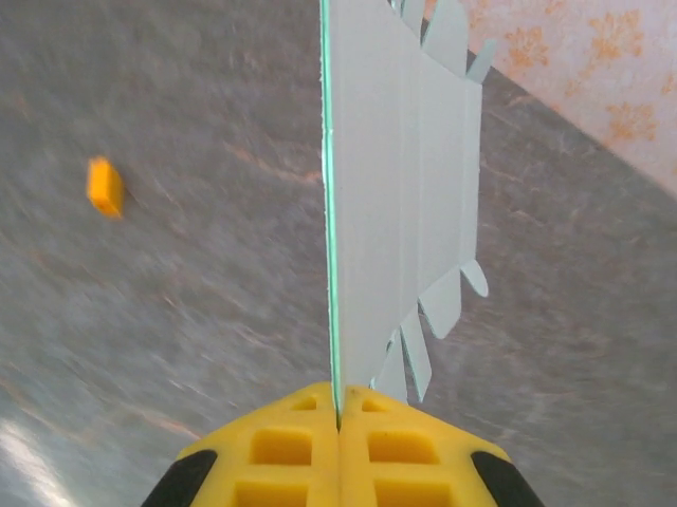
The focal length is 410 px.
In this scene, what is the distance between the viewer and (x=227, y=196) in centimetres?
40.6

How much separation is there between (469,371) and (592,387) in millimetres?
116

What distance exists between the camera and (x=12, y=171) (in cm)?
39.3

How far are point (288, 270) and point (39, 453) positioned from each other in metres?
0.235

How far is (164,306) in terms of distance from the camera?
14.16 inches

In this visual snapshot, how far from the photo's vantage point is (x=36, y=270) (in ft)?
1.179

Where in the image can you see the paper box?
[391, 211]

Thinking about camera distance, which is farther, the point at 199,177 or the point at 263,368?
the point at 199,177

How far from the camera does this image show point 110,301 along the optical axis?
14.02 inches

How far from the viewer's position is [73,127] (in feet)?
1.373

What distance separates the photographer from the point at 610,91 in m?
0.443

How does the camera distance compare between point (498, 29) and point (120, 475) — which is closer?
point (120, 475)

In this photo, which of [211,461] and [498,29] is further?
[498,29]

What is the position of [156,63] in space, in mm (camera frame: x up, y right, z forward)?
(209, -210, 460)

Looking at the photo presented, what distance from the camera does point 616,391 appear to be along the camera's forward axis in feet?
1.220

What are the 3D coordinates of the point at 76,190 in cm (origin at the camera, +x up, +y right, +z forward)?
(5.7, -25.5, 39.2)

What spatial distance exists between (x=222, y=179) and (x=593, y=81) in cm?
41.3

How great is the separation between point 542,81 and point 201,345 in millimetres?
477
